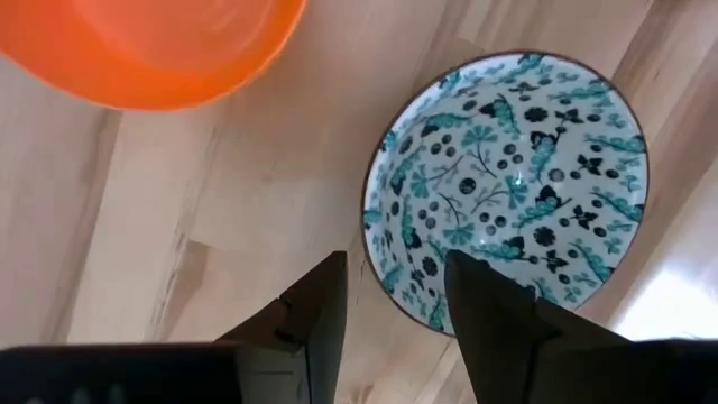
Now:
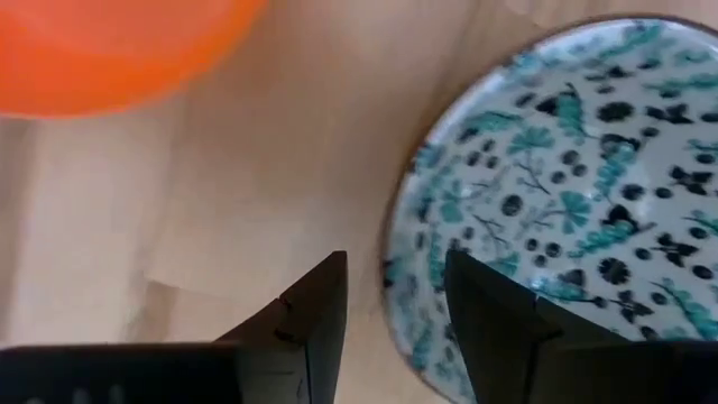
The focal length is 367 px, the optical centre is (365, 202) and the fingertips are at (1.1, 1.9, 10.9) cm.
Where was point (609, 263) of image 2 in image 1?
[541, 230]
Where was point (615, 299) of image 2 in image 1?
[544, 256]
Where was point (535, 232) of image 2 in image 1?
[487, 208]
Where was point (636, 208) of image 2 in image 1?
[559, 187]
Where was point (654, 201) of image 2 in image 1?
[570, 181]
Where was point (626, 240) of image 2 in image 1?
[553, 213]
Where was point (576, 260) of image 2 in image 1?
[517, 229]
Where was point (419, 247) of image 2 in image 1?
[394, 213]
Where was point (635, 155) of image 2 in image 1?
[555, 147]
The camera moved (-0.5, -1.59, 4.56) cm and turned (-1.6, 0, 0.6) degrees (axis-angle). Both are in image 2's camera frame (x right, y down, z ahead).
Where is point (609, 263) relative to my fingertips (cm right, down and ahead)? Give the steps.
In image 1: (541, 230)
Lens distortion: small
With the camera's turn undone = (541, 230) rotated by (1.6, 0, -0.6) degrees = (541, 218)
Disparity in x = 541 - 609 = -68 px
Pixels from centre = 541 - 365 = 176 px
Depth = (focal length × move right - pixels from centre × move ahead) / disparity = (367 × (-0.5) - 176 × 4.56) / (-68) = (-183.5 - 802.56) / (-68) = -986.06 / (-68) = 14.5 cm
Right of the camera ≈ 9.8 cm
Down from the camera ≈ 2.4 cm
From the fingertips = (right, down, depth) - fingertips = (9.8, 2.4, 14.5) - (1.1, 1.9, 10.9) = (8.7, 0.5, 3.6) cm
Between the fingers? no
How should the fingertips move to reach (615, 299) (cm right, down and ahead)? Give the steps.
In image 1: (544, 256)
Lens distortion: small
With the camera's turn undone = (544, 256) rotated by (1.6, 0, -0.6) degrees = (544, 244)
Disparity in x = 544 - 615 = -71 px
Pixels from centre = 544 - 365 = 179 px
Depth = (focal length × move right - pixels from centre × move ahead) / disparity = (367 × (-0.5) - 179 × 4.56) / (-71) = (-183.5 - 816.24) / (-71) = -999.74 / (-71) = 14.1 cm
Right of the camera ≈ 9.8 cm
Down from the camera ≈ 3.7 cm
From the fingertips = (right, down, depth) - fingertips = (9.8, 3.7, 14.1) - (1.1, 1.9, 10.9) = (8.7, 1.8, 3.2) cm
Between the fingers? no
